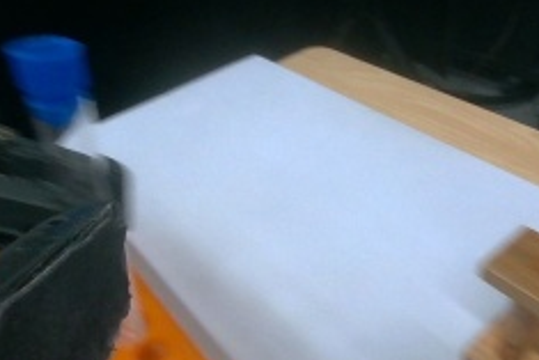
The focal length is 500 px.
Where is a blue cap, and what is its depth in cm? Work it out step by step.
Position in the image: (47, 58)
Edges: (40, 35), (62, 124)
Apparent span = √((62 - 40)² + (124 - 35)²) = 92 px
Physical span ≈ 2.3 cm
Depth = focal length × physical span / apparent span = 500 × 2.3 / 92 = 12.5 cm
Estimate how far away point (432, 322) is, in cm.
29.7
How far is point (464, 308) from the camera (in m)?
0.302
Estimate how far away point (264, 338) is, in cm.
29.9
